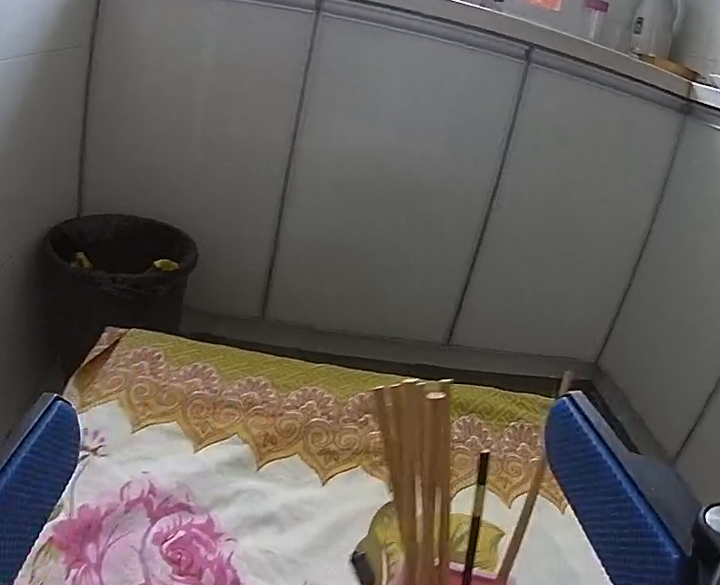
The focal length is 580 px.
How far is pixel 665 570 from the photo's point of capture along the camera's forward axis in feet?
0.229

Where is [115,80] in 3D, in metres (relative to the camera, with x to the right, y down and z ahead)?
(-0.441, -0.379, 0.926)

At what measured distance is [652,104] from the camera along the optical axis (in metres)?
1.050

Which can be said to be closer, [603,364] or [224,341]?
[224,341]

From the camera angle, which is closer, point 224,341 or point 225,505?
point 225,505

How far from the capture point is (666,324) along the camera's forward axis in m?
1.094

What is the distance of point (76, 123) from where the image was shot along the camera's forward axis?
36.06 inches

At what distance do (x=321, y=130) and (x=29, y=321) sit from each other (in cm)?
61.8

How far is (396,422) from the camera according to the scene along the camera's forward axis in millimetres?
323

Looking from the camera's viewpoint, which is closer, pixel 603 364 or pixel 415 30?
pixel 415 30

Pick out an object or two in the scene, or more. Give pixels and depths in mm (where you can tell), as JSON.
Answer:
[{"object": "floral cloth", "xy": [147, 563], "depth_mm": 377}, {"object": "black waste bin", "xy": [120, 276]}]

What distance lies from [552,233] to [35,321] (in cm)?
101.6

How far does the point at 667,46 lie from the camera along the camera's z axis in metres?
1.393

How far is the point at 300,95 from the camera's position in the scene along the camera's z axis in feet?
3.215

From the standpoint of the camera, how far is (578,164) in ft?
3.592

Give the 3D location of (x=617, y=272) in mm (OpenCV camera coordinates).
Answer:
(588, -36, 1223)

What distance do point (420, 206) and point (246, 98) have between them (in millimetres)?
388

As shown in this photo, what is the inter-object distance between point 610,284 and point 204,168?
0.915m
